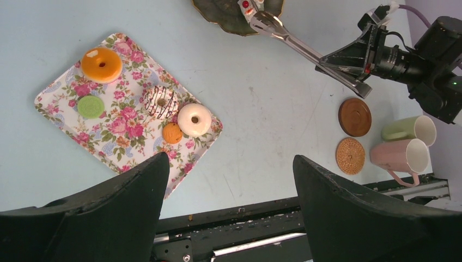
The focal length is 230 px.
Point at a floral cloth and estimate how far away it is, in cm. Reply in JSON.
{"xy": [119, 136], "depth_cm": 45.5}
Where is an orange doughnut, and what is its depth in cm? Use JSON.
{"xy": [101, 61], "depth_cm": 43.0}
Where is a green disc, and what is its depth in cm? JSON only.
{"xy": [90, 105], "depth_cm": 44.1}
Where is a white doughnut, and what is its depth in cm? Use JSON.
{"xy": [194, 115], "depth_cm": 48.2}
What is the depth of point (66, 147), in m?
0.427
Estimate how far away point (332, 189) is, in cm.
9.0
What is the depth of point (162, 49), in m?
0.503
